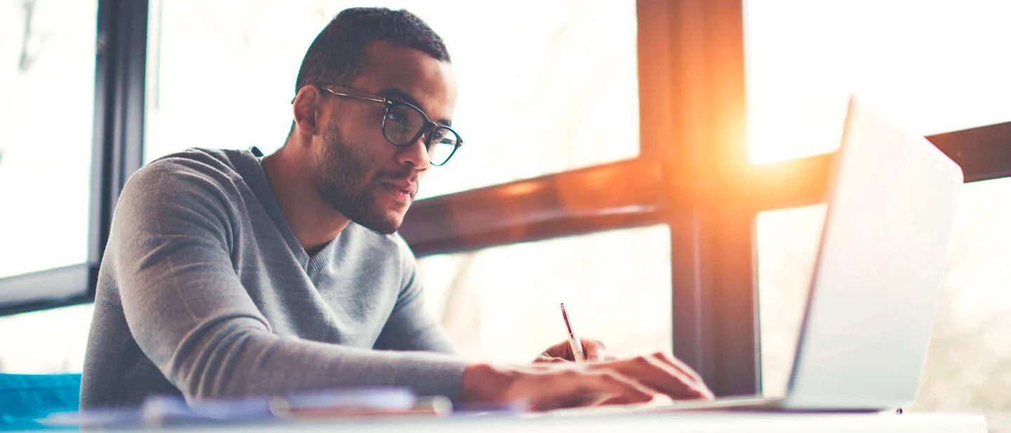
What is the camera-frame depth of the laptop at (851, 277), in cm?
68.3
